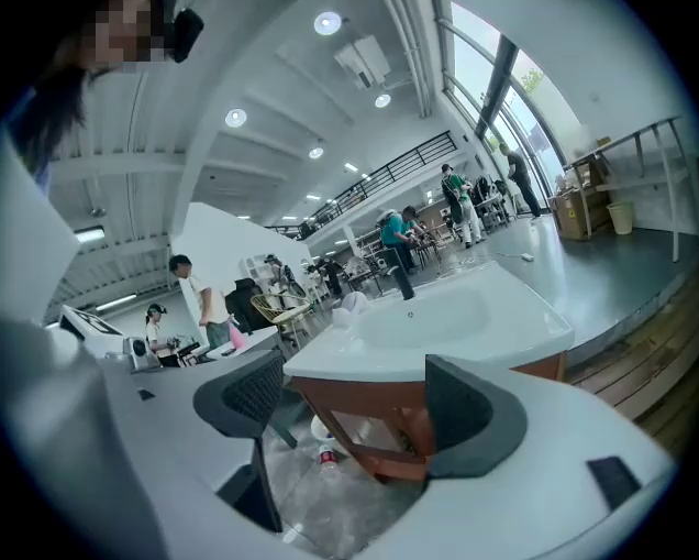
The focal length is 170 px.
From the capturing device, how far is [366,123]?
4.973 metres

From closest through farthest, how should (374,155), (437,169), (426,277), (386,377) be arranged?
(386,377)
(426,277)
(437,169)
(374,155)

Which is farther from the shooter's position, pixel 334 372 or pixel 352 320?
pixel 352 320

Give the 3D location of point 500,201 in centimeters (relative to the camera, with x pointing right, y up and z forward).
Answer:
(362.0, 184.9, 290.5)

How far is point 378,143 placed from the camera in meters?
5.292

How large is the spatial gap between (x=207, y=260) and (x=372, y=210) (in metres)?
5.658

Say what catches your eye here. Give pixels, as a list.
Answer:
- bottle (324, 457)

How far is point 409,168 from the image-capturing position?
5075 millimetres

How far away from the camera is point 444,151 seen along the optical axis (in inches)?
170.27

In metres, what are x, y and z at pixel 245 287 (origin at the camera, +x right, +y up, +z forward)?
(-1.557, -0.123, 2.269)

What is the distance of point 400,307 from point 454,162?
6221mm

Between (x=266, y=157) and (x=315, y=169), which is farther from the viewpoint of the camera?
(x=315, y=169)

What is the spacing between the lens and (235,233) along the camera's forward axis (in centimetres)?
374.4

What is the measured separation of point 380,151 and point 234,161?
18.259ft

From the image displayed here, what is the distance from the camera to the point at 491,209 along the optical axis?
307.0cm

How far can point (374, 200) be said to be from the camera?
598.4cm

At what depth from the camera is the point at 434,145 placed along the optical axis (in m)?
4.434

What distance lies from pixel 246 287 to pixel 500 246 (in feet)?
12.863
